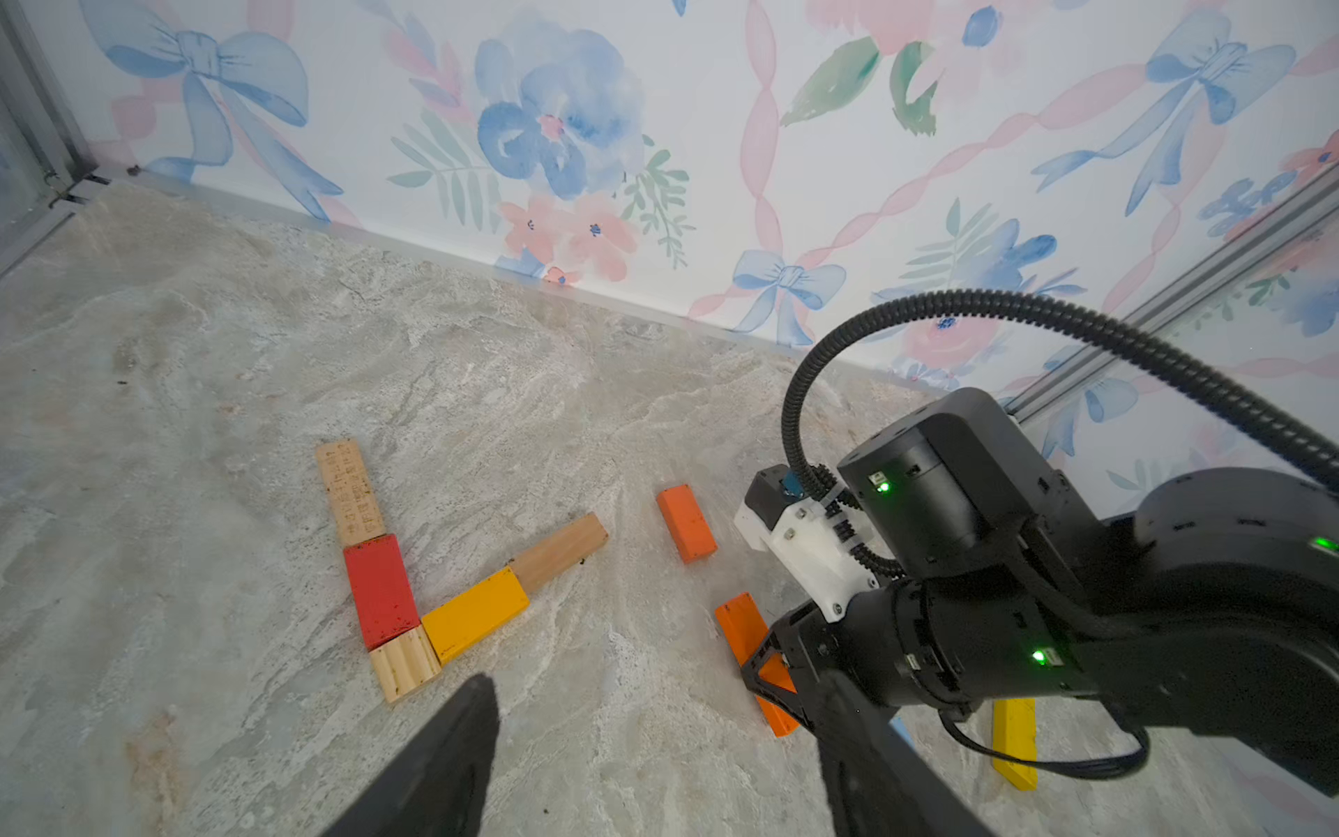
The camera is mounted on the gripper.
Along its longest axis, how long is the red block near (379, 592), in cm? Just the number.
6
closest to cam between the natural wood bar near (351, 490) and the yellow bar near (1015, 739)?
natural wood bar
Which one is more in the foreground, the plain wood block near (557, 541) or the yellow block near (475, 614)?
yellow block
